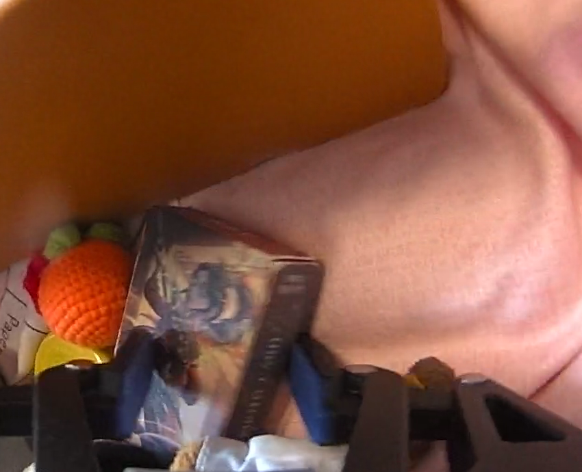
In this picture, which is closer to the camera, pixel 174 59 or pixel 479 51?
pixel 174 59

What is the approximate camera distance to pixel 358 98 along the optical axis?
0.14 metres

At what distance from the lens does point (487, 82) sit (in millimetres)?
133

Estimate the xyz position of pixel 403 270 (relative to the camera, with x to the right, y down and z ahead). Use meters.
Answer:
(0.031, 0.009, 0.139)

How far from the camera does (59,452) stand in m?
0.06

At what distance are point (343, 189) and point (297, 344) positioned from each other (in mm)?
50

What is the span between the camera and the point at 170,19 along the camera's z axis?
0.291ft

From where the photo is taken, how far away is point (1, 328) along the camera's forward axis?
0.21 metres

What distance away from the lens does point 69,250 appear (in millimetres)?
171

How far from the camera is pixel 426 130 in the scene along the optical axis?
0.491 feet

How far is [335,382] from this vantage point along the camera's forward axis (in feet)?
0.32

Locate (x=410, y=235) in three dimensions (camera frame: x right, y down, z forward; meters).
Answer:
(0.033, 0.000, 0.140)

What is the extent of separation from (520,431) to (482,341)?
5.0 centimetres

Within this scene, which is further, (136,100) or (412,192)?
(412,192)

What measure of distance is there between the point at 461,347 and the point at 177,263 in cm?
8.5

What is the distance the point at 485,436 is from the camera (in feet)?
0.23

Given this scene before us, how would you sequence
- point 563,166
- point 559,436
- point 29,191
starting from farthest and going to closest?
point 29,191 > point 563,166 > point 559,436

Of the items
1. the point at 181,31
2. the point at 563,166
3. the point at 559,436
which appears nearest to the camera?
the point at 559,436

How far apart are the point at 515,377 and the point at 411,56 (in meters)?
0.09

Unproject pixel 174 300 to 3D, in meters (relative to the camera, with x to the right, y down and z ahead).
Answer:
(-0.034, 0.019, 0.148)

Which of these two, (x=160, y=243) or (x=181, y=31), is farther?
(x=160, y=243)

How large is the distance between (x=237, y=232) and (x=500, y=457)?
10.7 cm

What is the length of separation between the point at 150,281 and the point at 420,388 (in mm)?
95
